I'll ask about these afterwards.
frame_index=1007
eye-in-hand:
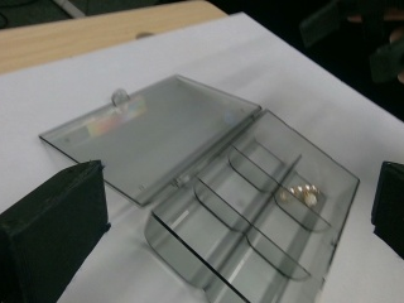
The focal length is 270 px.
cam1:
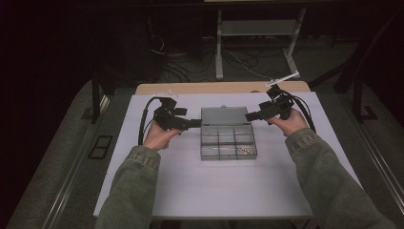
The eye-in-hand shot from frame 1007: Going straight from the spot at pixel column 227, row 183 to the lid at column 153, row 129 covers 96 mm.
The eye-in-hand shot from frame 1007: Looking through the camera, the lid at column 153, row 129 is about 288 mm away.
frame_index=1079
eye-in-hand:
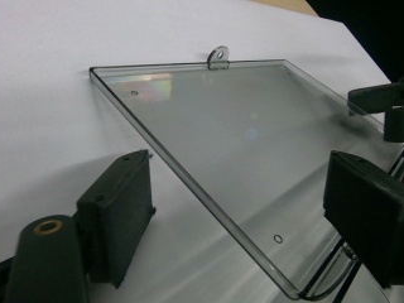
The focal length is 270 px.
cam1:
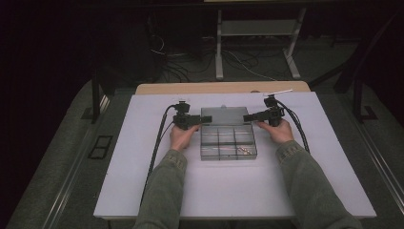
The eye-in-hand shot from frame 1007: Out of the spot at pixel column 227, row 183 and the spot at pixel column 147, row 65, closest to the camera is the spot at pixel column 227, row 183.
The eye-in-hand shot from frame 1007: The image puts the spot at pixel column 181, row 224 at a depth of 229 mm.
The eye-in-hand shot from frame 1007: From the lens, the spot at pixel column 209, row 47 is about 434 mm away.
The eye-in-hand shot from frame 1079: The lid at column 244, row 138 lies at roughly 167 mm from the camera.
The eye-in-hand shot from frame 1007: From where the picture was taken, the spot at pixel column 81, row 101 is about 282 mm away.
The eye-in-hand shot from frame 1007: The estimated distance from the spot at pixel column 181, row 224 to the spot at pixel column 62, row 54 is 266 mm.
